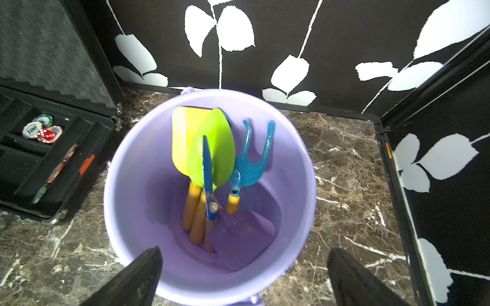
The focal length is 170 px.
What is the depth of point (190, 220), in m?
0.278
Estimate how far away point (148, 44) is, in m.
0.376
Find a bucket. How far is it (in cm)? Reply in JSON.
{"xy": [145, 191], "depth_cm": 20.6}
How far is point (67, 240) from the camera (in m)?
0.299
